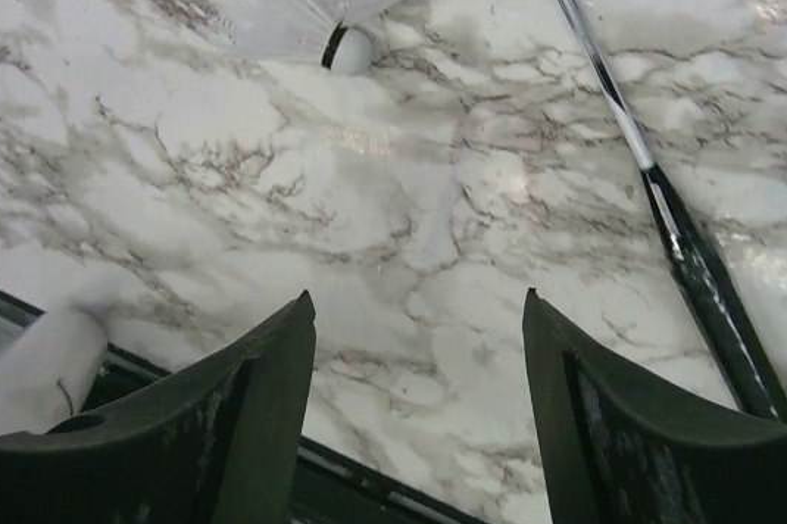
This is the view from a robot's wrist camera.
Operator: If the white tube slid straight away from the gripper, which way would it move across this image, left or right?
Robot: left
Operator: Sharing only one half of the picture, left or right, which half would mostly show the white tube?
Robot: left
